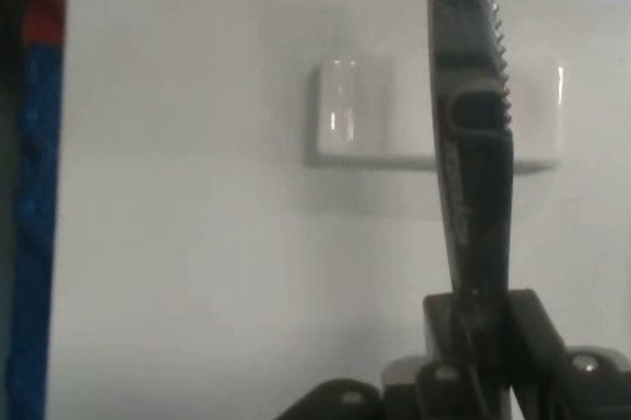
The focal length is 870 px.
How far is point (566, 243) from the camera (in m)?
0.265
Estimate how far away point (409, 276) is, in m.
0.269
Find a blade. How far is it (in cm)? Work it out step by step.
Position in the image: (466, 40)
Edge pixels: (430, 76), (505, 71)
Span in pixels = √((505 - 430)² + (76 - 71)²) = 75 px
True span ≈ 1.4 cm
Distance = focal length · true span / span in pixels = 870 · 1.4 / 75 = 16.2 cm
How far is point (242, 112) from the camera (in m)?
0.277
